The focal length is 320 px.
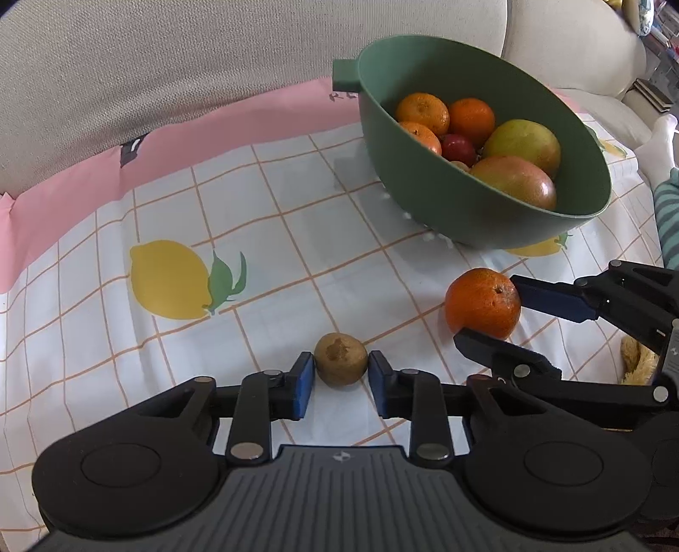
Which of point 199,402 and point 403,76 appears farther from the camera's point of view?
point 403,76

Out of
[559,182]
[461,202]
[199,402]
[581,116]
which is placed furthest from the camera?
[581,116]

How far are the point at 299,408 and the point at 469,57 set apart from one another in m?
0.299

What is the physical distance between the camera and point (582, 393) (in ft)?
0.282

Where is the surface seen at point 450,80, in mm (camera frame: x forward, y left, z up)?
(234, -99, 185)

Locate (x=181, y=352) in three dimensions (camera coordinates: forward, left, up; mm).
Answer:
(160, 91, -39)

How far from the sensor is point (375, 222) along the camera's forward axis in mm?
209

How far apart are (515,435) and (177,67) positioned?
0.366 meters

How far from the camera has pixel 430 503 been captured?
0.046 m

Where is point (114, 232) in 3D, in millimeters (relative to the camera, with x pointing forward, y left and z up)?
(183, 164, 37)

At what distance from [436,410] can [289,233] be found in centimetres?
15.0

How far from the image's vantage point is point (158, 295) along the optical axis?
0.560 feet

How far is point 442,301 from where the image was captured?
0.191 m

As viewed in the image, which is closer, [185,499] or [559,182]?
[185,499]

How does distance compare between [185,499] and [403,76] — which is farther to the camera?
[403,76]

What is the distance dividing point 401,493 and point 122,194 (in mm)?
258

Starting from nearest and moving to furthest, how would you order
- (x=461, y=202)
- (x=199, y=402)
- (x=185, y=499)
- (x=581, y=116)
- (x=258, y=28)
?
(x=185, y=499) < (x=199, y=402) < (x=461, y=202) < (x=258, y=28) < (x=581, y=116)

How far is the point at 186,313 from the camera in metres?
0.170

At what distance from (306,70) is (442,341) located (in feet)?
1.029

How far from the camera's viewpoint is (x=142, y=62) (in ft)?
0.673

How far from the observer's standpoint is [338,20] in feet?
0.854

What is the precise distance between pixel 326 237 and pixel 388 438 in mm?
128

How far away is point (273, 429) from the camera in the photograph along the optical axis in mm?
155
